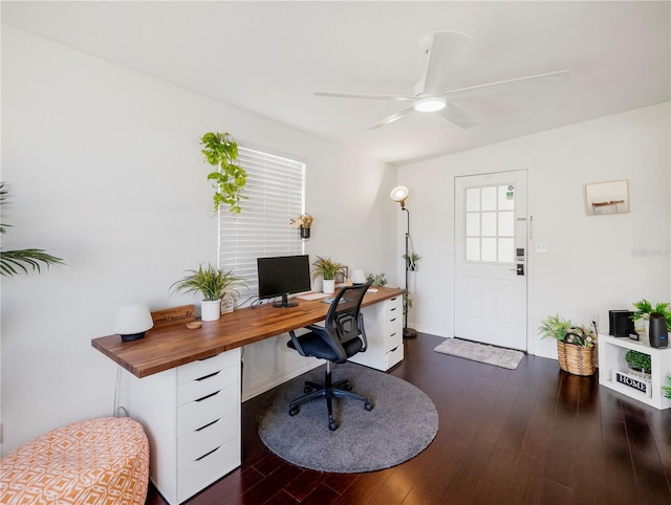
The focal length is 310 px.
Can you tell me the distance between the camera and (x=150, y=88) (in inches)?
80.4

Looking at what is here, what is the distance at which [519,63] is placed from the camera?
6.62ft

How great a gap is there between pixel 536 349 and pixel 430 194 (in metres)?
2.30

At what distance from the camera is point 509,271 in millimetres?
3703

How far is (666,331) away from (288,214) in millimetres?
3280

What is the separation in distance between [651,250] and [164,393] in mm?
4120

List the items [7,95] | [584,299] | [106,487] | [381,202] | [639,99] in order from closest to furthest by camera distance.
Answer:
[106,487] → [7,95] → [639,99] → [584,299] → [381,202]

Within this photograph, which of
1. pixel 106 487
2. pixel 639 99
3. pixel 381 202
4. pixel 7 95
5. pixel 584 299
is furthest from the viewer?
pixel 381 202

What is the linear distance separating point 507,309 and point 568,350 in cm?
78

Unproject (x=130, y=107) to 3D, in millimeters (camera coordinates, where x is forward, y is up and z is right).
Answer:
(1957, 923, -1303)

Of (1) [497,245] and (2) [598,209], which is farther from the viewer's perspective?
(1) [497,245]

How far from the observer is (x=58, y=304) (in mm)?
1692

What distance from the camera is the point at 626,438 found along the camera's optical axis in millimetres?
2033

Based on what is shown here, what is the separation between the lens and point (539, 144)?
3.46 meters

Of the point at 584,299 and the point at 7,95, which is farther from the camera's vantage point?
the point at 584,299

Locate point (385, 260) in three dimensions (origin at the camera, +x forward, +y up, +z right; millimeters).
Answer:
(4387, -112, 710)

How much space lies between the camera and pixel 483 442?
202cm

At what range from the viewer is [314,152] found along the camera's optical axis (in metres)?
3.25

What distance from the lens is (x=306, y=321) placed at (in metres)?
2.17

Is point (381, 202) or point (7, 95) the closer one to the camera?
point (7, 95)

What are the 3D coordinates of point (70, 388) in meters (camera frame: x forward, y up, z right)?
(1.75, -0.77, -1.50)

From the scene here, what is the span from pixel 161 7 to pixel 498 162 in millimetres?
3615

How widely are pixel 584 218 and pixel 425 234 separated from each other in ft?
5.78
